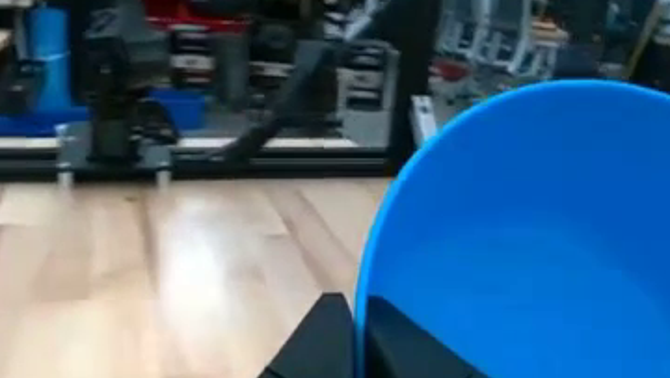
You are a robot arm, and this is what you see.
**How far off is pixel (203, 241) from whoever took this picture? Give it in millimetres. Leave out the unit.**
562

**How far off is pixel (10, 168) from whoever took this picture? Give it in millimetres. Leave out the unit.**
654

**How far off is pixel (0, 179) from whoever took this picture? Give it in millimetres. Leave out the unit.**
651

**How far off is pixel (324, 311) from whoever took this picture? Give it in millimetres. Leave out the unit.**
97

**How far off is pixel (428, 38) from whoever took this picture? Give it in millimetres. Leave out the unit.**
773

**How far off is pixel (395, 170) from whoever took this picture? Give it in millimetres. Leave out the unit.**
823

